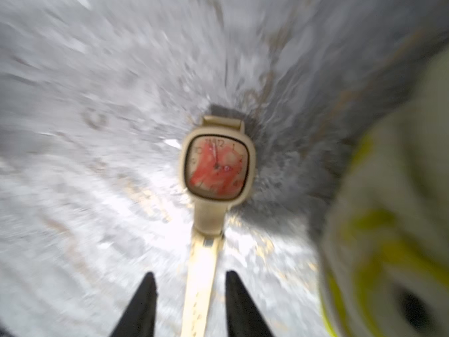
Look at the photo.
What left-right shift would put the TCP in line with the yellow-and-white cloth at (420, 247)? (Unit: cm)
Right: 5.4 cm
how far forward along the gripper's axis is the tan watch relative to the finger tips
(Unit: cm)
~2.7 cm
For a straight-on approach to the tan watch, what lateral and vertical repositioning does the gripper need first? (Unit: cm)
Right: 1.1 cm, up: 4.7 cm
What distance is the yellow-and-white cloth from the camera at? (Unit: cm)
~5.4 cm
